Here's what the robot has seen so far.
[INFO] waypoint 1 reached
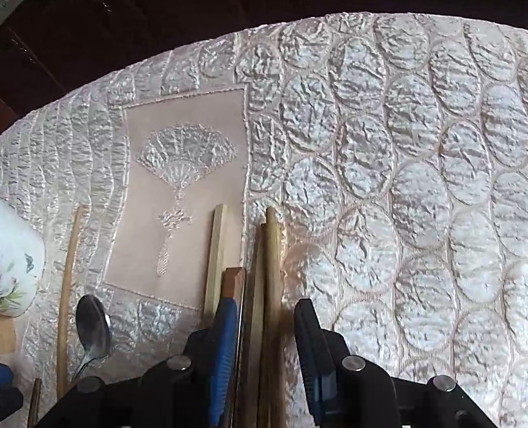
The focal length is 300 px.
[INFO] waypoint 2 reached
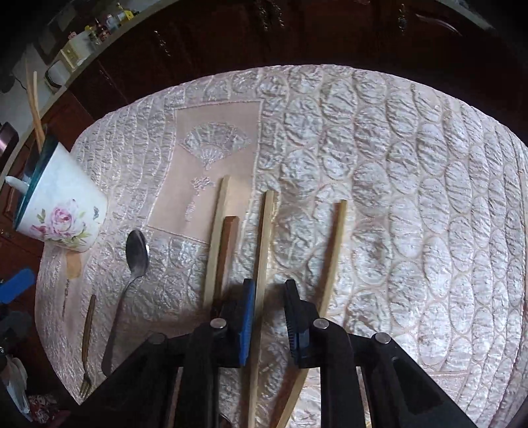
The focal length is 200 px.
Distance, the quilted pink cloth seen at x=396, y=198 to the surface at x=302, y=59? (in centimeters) 70.3 cm
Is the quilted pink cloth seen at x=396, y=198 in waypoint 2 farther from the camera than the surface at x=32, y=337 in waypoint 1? no
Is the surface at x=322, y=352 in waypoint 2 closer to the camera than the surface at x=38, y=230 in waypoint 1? yes
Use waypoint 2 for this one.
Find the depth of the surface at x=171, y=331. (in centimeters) 12.7 cm
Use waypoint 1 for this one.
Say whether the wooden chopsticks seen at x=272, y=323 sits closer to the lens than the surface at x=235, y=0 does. yes
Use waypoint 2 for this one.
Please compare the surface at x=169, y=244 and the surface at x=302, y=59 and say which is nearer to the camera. the surface at x=169, y=244
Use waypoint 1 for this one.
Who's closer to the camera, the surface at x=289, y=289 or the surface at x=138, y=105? the surface at x=289, y=289
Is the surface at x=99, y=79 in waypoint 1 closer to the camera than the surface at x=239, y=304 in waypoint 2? no
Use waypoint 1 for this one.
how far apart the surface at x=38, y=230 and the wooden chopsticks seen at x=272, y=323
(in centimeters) 25.2 cm
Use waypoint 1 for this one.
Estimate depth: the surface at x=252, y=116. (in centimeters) 16.8 cm
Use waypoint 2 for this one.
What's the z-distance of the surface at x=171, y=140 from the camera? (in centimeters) 18.6 cm
